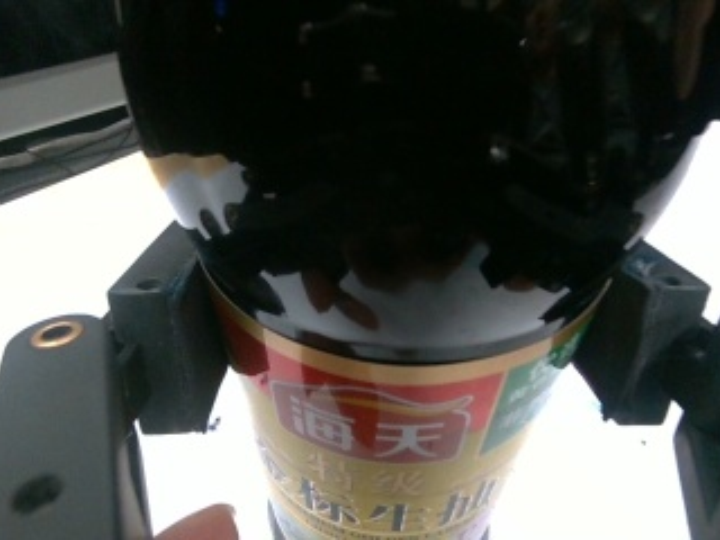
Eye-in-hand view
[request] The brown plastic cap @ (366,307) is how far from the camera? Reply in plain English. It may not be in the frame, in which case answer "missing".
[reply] missing
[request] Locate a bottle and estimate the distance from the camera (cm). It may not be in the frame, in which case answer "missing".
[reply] (392,203), 5.6 cm
